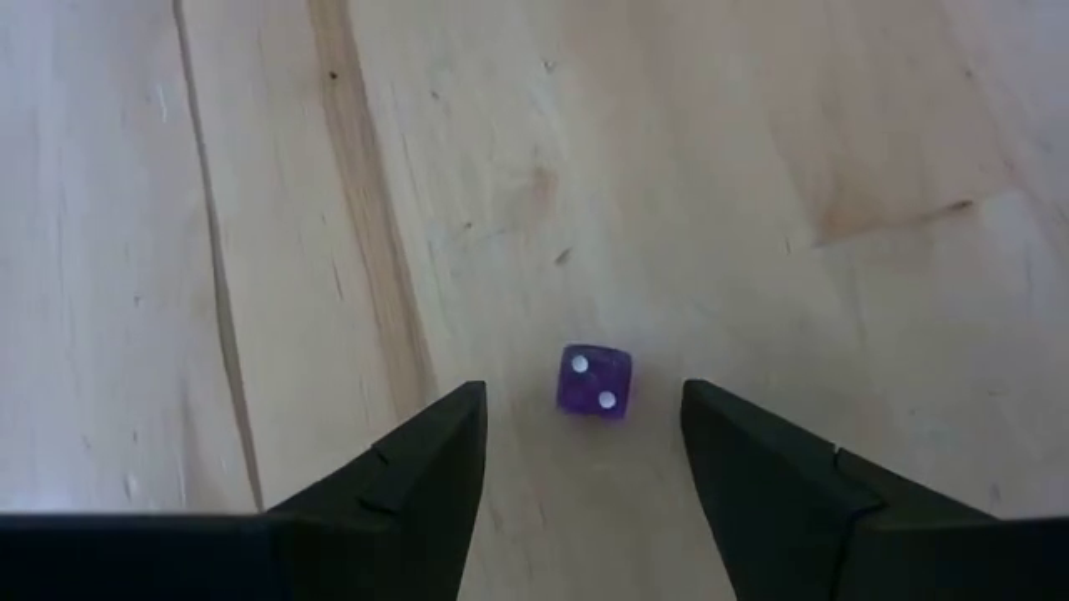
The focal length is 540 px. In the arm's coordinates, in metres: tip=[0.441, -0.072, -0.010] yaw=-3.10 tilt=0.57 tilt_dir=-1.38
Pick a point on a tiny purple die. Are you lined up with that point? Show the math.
Tiny purple die: pixel (595, 383)
Spot straight below the gripper: (589, 400)
Offset right in the image ≈ 0.001 m
Offset up in the image ≈ 0.003 m
Image right, in the arm's axes = (cos(yaw), sin(yaw)) = (cos(-3.10), sin(-3.10)) = (-0.999, -0.042)
Image up, in the arm's axes = (-sin(yaw), cos(yaw)) = (0.042, -0.999)
Move = offset right × image right + offset up × image up = 0.001 × (-0.999, -0.042) + 0.003 × (0.042, -0.999) = (-0.001, -0.003) m
Goal = tip + move = (0.441, -0.072) + (-0.001, -0.003) = (0.440, -0.075) m
Length of the move = √((-0.001)² + (-0.003)²) = 0.003 m
Lined up (within 0.02 m)? 0.003 < 0.02, so yes
